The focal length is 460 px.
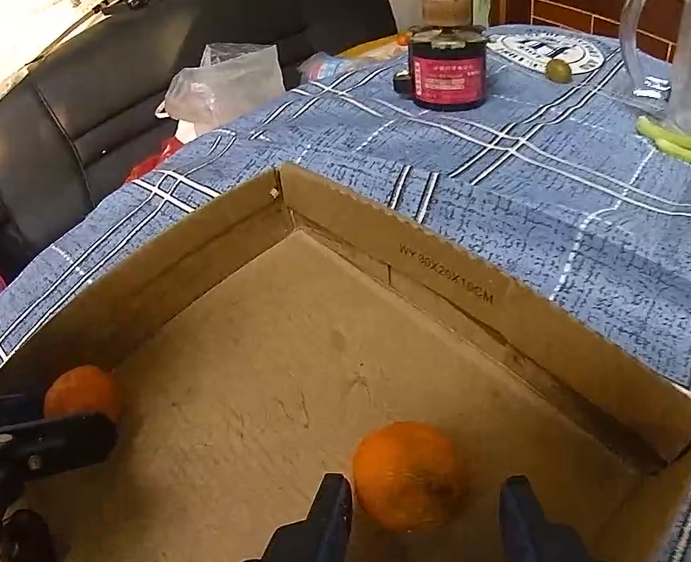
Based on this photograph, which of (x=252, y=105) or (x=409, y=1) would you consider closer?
(x=252, y=105)

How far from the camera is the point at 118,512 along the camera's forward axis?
13.6 centimetres

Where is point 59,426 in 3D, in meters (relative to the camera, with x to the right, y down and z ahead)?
(-0.098, 0.042, 0.125)

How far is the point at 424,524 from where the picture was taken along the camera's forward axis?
10.4 cm

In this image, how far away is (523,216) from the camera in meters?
0.183

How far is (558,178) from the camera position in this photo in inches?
9.21

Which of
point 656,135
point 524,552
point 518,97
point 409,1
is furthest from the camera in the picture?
point 409,1

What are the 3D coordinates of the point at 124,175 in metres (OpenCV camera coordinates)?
(-0.489, -0.249, 0.903)

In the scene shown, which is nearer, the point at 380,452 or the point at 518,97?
the point at 380,452

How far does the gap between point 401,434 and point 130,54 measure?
105.8 centimetres

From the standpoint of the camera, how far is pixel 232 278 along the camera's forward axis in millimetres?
213

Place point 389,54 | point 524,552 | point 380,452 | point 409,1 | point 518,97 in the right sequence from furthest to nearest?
point 409,1
point 389,54
point 518,97
point 380,452
point 524,552

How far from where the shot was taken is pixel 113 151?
2.890ft

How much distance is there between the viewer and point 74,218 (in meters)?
0.866

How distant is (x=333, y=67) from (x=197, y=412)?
2.860 ft

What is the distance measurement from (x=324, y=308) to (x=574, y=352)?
102 mm

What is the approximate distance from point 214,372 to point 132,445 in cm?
4.5

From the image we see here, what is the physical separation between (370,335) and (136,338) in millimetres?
109

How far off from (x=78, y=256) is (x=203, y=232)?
115mm

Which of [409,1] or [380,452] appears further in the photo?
[409,1]

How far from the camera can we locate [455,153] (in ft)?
0.860

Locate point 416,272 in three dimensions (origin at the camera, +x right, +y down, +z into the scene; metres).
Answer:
(0.026, -0.003, 0.166)

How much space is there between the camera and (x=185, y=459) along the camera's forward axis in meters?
0.148
